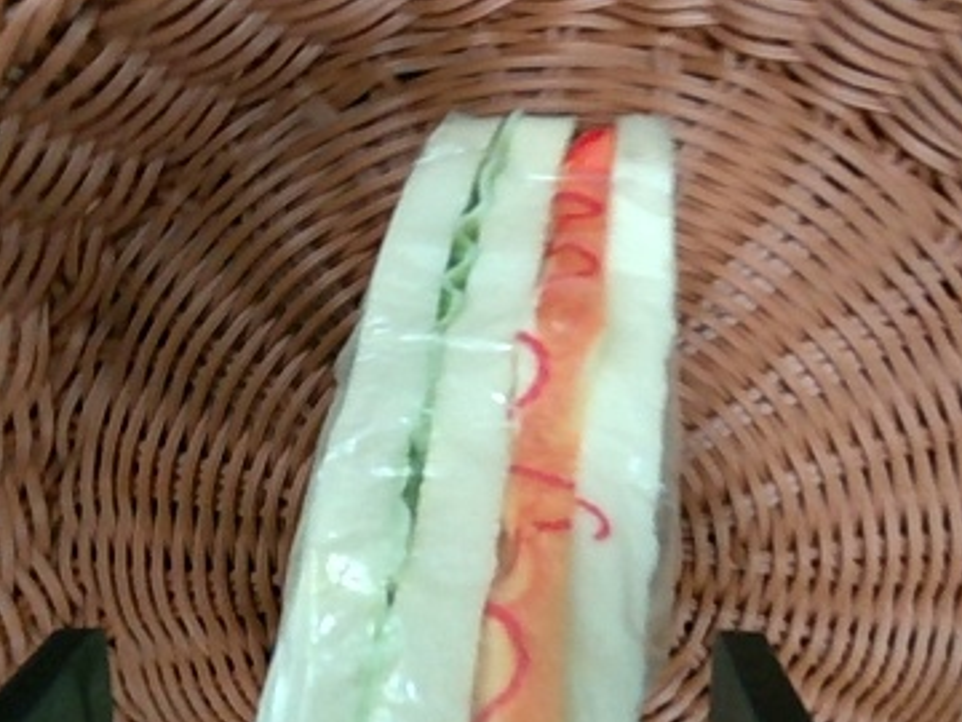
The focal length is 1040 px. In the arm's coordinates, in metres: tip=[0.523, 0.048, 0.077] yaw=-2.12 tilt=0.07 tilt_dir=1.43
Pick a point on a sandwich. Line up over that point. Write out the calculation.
Sandwich: at (490, 544)
Spot straight below the gripper: (419, 648)
Error right in the image ≈ 0.012 m
Error up in the image ≈ 0.025 m
Image right, in the arm's axes = (cos(yaw), sin(yaw)) = (cos(-2.12), sin(-2.12)) = (-0.522, -0.853)
Image up, in the arm's axes = (-sin(yaw), cos(yaw)) = (0.853, -0.522)
Move = error right × image right + error up × image up = 0.012 × (-0.522, -0.853) + 0.025 × (0.853, -0.522) = (0.015, -0.023) m
New position = tip + move = (0.523, 0.048) + (0.015, -0.023) = (0.538, 0.025) m
Distance to move = √(0.015² + (-0.023)²) = 0.027 m
Lined up already (within 0.02 m)? 0.027 ≥ 0.02, so no
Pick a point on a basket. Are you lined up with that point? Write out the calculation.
Basket: at (38, 274)
Spot straight below the gripper: (419, 648)
Error right in the image ≈ -0.085 m
Error up in the image ≈ 0.051 m
Image right, in the arm's axes = (cos(yaw), sin(yaw)) = (cos(-2.12), sin(-2.12)) = (-0.522, -0.853)
Image up, in the arm's axes = (-sin(yaw), cos(yaw)) = (0.853, -0.522)
Move = error right × image right + error up × image up = -0.085 × (-0.522, -0.853) + 0.051 × (0.853, -0.522) = (0.088, 0.046) m
New position = tip + move = (0.523, 0.048) + (0.088, 0.046) = (0.611, 0.094) m
Distance to move = √(0.088² + 0.046²) = 0.099 m
Lined up (within 0.02 m)? 0.099 ≥ 0.02, so no
